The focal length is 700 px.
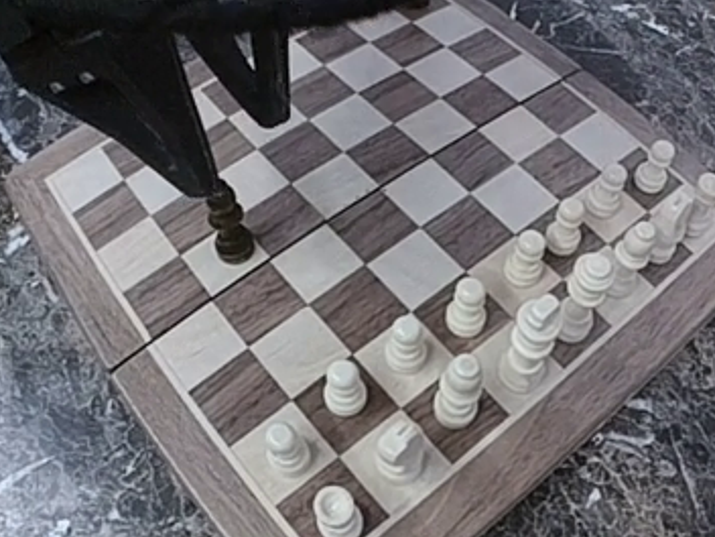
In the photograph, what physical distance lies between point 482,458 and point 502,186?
0.132 m

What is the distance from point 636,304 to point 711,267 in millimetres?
47

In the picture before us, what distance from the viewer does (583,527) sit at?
0.258 meters

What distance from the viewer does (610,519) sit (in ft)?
0.850

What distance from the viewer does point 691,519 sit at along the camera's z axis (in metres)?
0.256

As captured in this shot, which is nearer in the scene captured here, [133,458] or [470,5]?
[133,458]

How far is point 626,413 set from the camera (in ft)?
0.932

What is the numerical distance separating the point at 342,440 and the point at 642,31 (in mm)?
341

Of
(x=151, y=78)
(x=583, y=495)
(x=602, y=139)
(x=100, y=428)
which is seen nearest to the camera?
(x=151, y=78)

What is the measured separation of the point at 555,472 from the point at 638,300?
0.084 meters

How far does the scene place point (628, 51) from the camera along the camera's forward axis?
0.412 m

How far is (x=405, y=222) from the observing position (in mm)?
311

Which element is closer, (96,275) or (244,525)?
(244,525)

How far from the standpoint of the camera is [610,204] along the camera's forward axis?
0.304 m

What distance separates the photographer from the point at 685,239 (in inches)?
11.93

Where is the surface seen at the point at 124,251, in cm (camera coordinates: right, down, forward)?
(-10.7, -0.9, 31.0)

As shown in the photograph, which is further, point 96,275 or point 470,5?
point 470,5

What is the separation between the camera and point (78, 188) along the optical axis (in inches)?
13.11

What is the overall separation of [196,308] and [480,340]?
12.0cm

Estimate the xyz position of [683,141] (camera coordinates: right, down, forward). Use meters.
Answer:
(0.187, -0.077, 0.370)

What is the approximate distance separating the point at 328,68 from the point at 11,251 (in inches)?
7.73

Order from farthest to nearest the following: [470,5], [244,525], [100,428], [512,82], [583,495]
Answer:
[470,5] → [512,82] → [100,428] → [583,495] → [244,525]

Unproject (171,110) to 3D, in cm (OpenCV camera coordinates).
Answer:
(-5.6, -4.7, 20.1)
